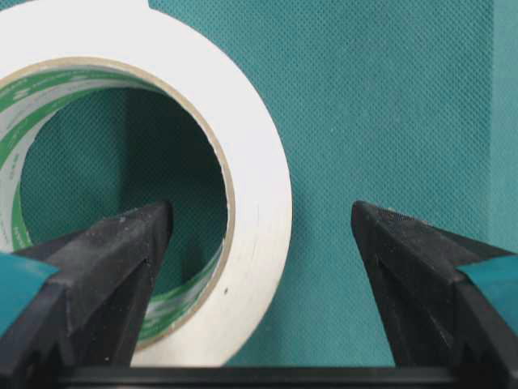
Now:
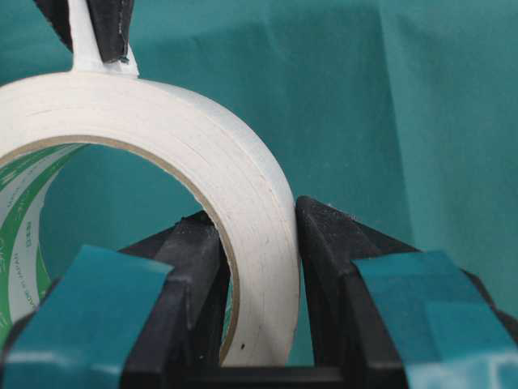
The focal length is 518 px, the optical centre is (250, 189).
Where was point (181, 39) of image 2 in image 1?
out of view
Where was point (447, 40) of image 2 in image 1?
out of view
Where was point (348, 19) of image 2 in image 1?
out of view
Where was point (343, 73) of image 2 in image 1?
out of view
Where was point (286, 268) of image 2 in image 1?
moved
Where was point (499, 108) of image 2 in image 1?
out of view
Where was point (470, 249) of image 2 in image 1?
out of view
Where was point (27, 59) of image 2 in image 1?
out of view
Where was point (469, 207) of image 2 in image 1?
out of view
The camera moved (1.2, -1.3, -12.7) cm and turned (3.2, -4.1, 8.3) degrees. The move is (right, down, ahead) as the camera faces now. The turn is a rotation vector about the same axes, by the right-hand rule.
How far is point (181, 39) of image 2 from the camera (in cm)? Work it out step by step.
In image 1: out of view, so can't triangulate
Depth ≈ 32.1 cm
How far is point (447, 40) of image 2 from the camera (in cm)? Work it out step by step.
In image 1: out of view, so can't triangulate
Depth ≈ 31.4 cm
